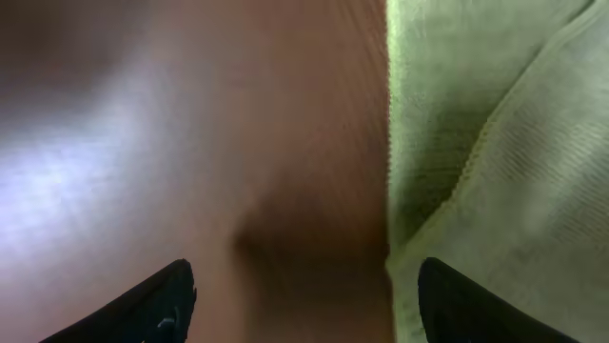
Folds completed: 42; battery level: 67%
Question: Sideways adjustment for the cloth near (495, 143)? Round it. Write numbers in words.
Answer: Right eight centimetres

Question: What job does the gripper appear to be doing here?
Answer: Probably folding or handling a cloth

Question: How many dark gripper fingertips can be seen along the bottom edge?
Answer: Two

Question: Tell me the distance from the camera to the cloth near (495, 143). Round it. Write numbers in words.
Answer: Thirteen centimetres

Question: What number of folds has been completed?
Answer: 42 folds

Question: The cloth near (495, 143) - up or down from the gripper axis in the wrist image?
Answer: Up

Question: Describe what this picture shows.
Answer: A close, blurry view of pale green fabric with a folded edge lying on a shiny dark brown surface, with two black gripper tips at the bottom.

